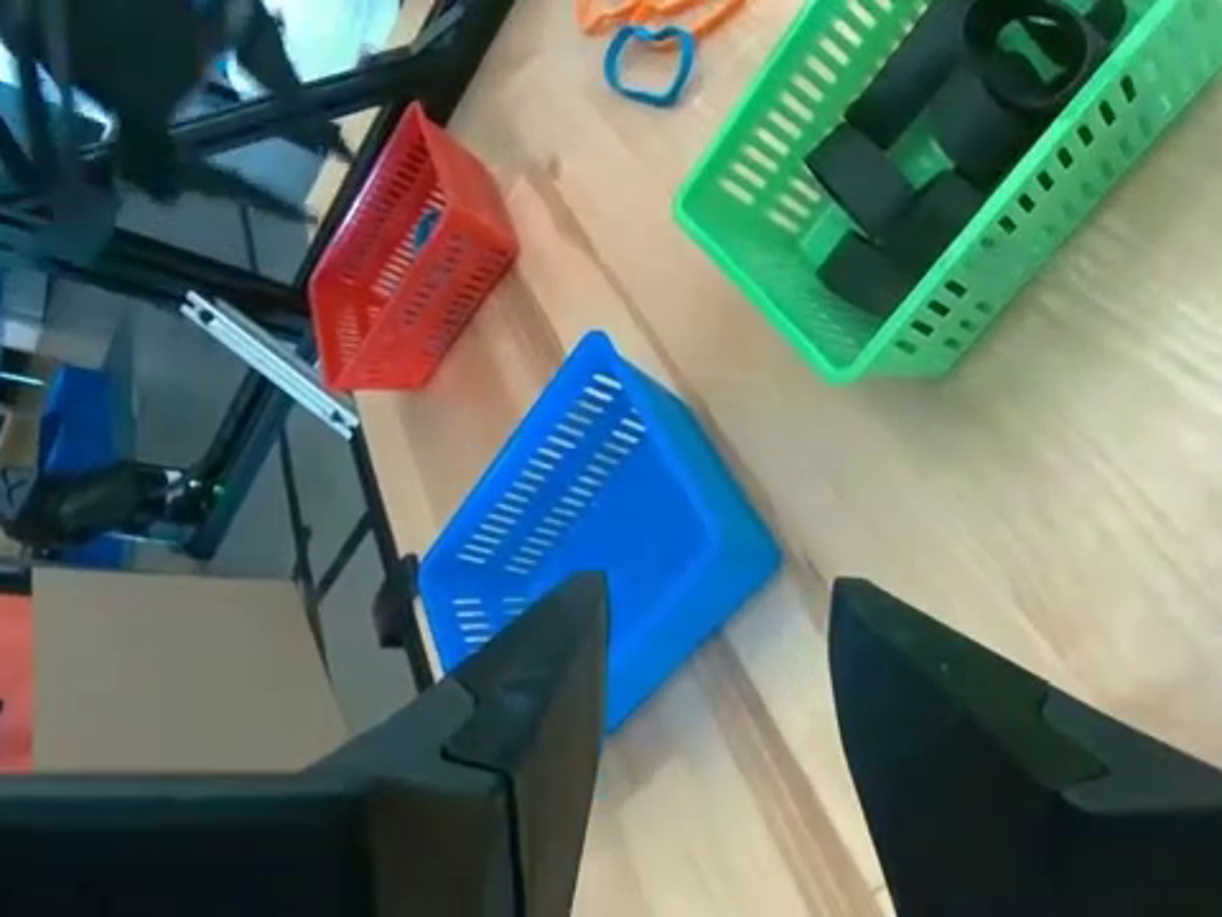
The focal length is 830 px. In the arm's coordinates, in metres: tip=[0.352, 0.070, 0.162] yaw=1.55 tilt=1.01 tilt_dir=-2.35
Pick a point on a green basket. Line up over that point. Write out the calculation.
Green basket: at (759, 215)
Going straight down, the gripper lands at: (1164, 644)
Offset right in the picture: about -0.102 m
Offset up in the picture: about 0.159 m
Picture right, in the arm's axes = (cos(yaw), sin(yaw)) = (cos(1.55), sin(1.55)) = (0.021, 1.000)
Picture up, in the arm's axes = (-sin(yaw), cos(yaw)) = (-1.000, 0.021)
Move = offset right * picture right + offset up * picture up = -0.102 * (0.021, 1.000) + 0.159 * (-1.000, 0.021) = (-0.161, -0.099) m
Goal = tip + move = (0.352, 0.070) + (-0.161, -0.099) = (0.191, -0.029) m
Distance to move = sqrt((-0.161)^2 + (-0.099)^2) = 0.189 m
Lined up to begin with (within 0.02 m)? 0.189 >= 0.02, so no
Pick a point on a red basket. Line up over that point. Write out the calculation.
Red basket: at (385, 342)
Going straight down, the gripper lands at: (1164, 644)
Offset right in the picture: about -0.362 m
Offset up in the picture: about 0.183 m
Picture right, in the arm's axes = (cos(yaw), sin(yaw)) = (cos(1.55), sin(1.55)) = (0.021, 1.000)
Picture up, in the arm's axes = (-sin(yaw), cos(yaw)) = (-1.000, 0.021)
Move = offset right * picture right + offset up * picture up = -0.362 * (0.021, 1.000) + 0.183 * (-1.000, 0.021) = (-0.191, -0.358) m
Goal = tip + move = (0.352, 0.070) + (-0.191, -0.358) = (0.161, -0.288) m
Distance to move = sqrt((-0.191)^2 + (-0.358)^2) = 0.406 m
Lined up to begin with (within 0.02 m)? 0.406 >= 0.02, so no
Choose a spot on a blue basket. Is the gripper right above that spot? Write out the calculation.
Blue basket: at (607, 495)
Going straight down, the gripper lands at: (1164, 644)
Offset right in the picture: about -0.212 m
Offset up in the picture: about 0.073 m
Picture right, in the arm's axes = (cos(yaw), sin(yaw)) = (cos(1.55), sin(1.55)) = (0.021, 1.000)
Picture up, in the arm's axes = (-sin(yaw), cos(yaw)) = (-1.000, 0.021)
Move = offset right * picture right + offset up * picture up = -0.212 * (0.021, 1.000) + 0.073 * (-1.000, 0.021) = (-0.077, -0.210) m
Goal = tip + move = (0.352, 0.070) + (-0.077, -0.210) = (0.275, -0.140) m
Distance to move = sqrt((-0.077)^2 + (-0.210)^2) = 0.224 m
Lined up (within 0.02 m)? 0.224 >= 0.02, so no
